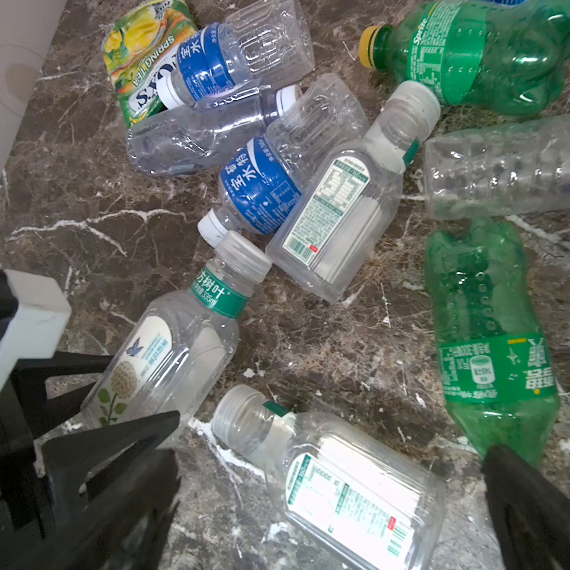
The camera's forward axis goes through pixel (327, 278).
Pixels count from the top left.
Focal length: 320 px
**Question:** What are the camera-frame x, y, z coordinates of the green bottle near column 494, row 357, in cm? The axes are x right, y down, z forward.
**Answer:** (8.7, 3.8, 17.0)

